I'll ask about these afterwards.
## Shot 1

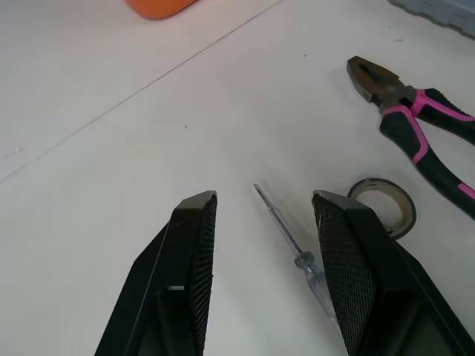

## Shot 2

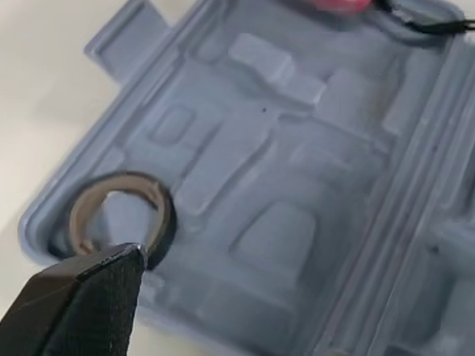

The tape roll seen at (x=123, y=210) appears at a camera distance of 8.2 inches.
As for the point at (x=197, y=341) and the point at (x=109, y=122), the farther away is the point at (x=109, y=122).
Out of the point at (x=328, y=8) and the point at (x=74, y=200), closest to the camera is the point at (x=74, y=200).
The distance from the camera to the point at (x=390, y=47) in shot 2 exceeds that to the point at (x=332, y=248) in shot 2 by 2.3 inches.
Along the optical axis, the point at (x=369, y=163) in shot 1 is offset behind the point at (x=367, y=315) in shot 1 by 5.9 inches.
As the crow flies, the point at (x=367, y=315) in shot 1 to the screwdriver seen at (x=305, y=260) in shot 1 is 5.0 inches.
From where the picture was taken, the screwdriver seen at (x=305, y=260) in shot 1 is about 7.4 inches away.
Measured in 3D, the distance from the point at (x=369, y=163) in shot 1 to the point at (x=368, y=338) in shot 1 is 6.7 inches.
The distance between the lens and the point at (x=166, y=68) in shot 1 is 12.1 inches.
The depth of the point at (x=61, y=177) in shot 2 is 8.3 inches.
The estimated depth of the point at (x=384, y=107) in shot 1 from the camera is 8.3 inches.
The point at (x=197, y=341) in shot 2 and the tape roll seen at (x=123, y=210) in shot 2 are 2.5 inches apart.
